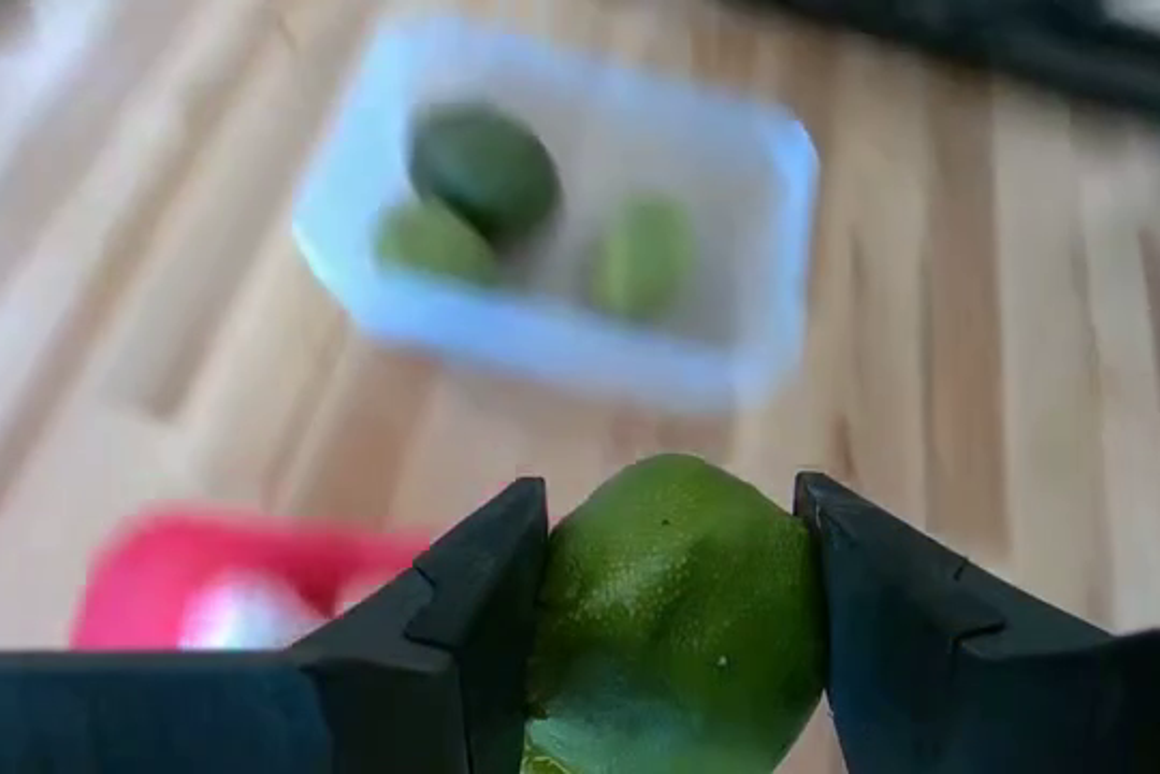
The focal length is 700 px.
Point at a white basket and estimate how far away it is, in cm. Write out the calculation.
Location: (641, 132)
Endpoints: (522, 373), (606, 66)
Apparent size = √((606 − 522)² + (373 − 66)²) = 318 px
Real size ≈ 15.1 cm
Distance from the camera = focal length × real size / apparent size = 700 × 15.1 / 318 = 33.2 cm
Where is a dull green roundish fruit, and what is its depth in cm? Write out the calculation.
Location: (641, 267)
Endpoints: (603, 237), (686, 278)
Apparent size = √((686 − 603)² + (278 − 237)²) = 93 px
Real size ≈ 4.2 cm
Distance from the camera = focal length × real size / apparent size = 700 × 4.2 / 93 = 31.6 cm
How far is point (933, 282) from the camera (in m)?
0.36
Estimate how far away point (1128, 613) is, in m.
0.30
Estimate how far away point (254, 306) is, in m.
0.29
